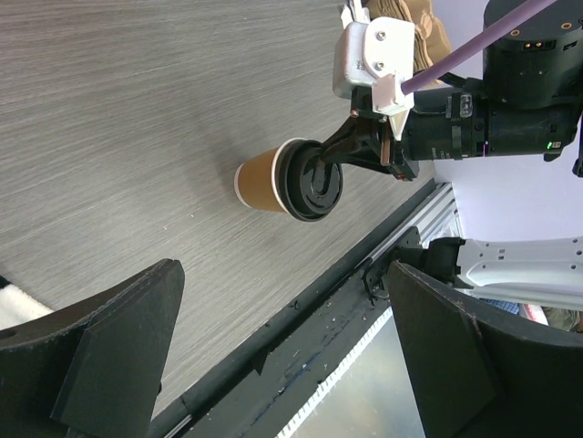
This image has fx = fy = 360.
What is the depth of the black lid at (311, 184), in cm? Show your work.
True span ~ 8.6 cm
Edges: (311, 140), (311, 221)
Span in pixels = 221 - 140 = 81 px
Depth = focal length * true span / span in pixels = 360 * 8.6 / 81 = 38.2 cm
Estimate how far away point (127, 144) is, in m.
0.360
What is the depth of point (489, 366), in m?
0.074
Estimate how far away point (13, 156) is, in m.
0.297
